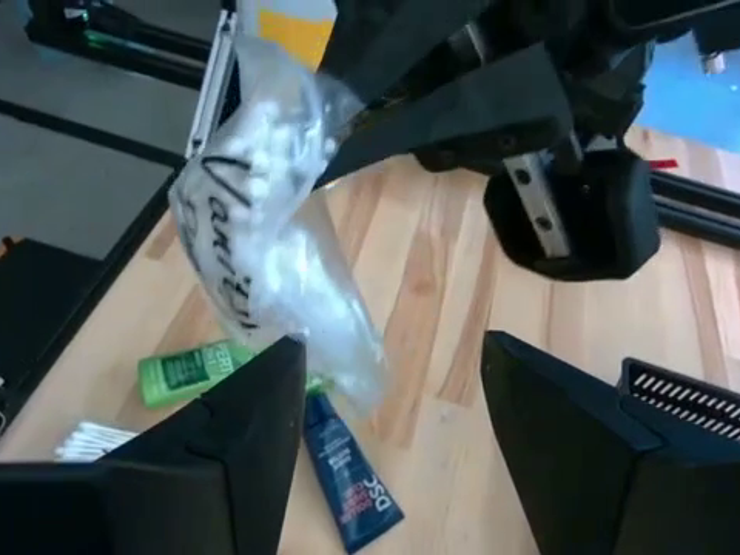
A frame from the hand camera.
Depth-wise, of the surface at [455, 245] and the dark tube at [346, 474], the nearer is the dark tube at [346, 474].
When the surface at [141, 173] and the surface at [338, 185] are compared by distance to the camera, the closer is the surface at [338, 185].
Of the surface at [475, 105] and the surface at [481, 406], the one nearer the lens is the surface at [475, 105].
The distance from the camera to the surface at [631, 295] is 500 millimetres.
